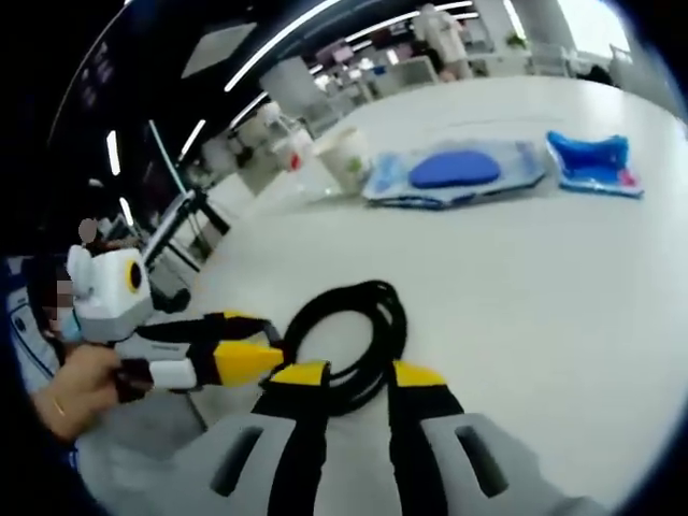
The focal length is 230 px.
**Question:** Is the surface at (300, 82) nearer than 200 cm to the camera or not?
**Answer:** no

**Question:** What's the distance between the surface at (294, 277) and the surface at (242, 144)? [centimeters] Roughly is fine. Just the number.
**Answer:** 580

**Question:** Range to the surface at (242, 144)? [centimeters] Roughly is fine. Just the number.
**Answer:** 451

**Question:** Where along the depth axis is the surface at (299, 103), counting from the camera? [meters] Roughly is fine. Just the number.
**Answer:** 4.24

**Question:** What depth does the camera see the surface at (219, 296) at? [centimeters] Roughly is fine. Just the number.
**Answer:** 32

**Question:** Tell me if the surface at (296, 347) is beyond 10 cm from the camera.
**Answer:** yes

